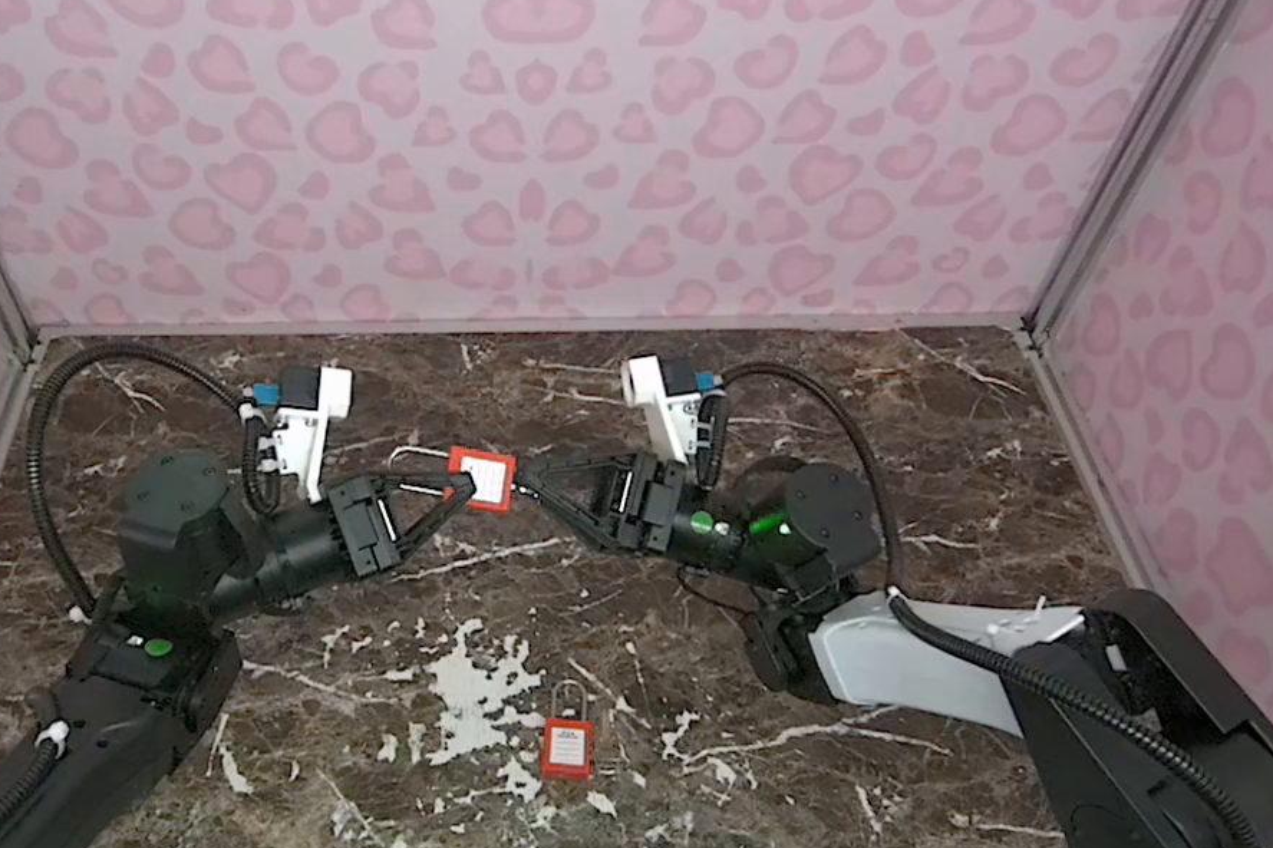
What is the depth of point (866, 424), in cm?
114.1
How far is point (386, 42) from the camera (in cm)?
100.5
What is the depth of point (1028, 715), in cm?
51.3
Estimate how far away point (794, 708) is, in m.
0.94
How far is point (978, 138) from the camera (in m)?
1.08
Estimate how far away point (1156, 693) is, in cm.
54.3
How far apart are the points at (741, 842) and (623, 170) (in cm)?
65.2
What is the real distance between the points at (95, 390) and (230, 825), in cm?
52.3
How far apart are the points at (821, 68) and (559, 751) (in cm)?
67.6
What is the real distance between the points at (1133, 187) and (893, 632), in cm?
71.4
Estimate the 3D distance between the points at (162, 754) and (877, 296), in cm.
97.7
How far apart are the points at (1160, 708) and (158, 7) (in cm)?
92.6
